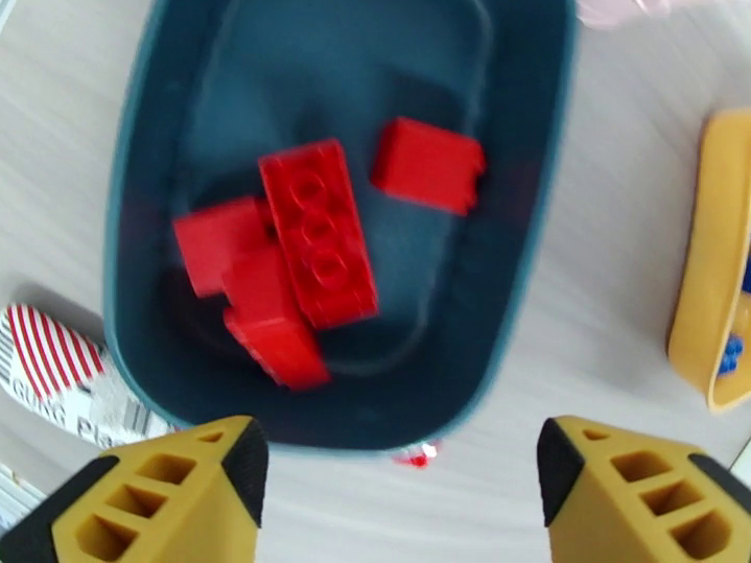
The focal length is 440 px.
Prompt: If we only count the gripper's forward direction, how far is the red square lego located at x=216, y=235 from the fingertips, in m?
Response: 0.09 m in the pointing direction.

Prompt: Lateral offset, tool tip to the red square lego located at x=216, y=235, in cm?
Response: Approximately 7 cm to the left.

